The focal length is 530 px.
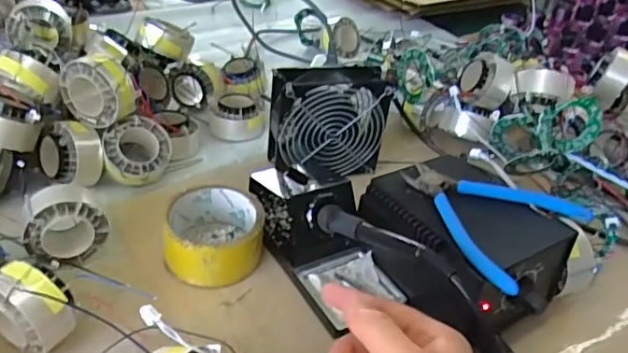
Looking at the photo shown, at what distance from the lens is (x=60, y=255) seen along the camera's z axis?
0.447m

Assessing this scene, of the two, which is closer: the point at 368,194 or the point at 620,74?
the point at 368,194

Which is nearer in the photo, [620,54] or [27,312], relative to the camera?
[27,312]

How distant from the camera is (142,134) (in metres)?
0.546

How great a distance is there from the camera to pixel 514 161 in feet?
1.913

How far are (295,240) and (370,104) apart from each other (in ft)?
0.608

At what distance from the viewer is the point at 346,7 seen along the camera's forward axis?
102.7cm

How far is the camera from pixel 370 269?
461 millimetres

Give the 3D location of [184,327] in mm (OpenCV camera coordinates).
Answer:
(-101, 118, 416)

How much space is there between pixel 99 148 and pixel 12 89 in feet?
0.313

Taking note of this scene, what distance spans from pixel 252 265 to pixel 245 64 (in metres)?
0.328

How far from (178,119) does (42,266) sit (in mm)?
249

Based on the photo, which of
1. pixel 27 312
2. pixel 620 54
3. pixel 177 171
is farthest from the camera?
pixel 620 54

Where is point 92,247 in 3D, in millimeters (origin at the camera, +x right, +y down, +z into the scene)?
(-191, 61, 459)

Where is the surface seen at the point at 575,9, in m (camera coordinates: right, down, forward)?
(0.514, -0.328, 1.051)

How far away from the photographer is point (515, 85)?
623mm

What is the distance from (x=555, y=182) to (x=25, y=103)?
1.863ft

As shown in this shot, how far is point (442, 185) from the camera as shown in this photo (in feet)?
1.456

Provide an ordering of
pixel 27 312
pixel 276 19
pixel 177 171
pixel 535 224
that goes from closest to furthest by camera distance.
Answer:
pixel 27 312
pixel 535 224
pixel 177 171
pixel 276 19

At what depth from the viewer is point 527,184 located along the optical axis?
2.037ft

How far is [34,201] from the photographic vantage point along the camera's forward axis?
43.5 centimetres

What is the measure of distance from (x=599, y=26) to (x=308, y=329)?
2.853 ft

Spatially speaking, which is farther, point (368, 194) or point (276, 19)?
point (276, 19)
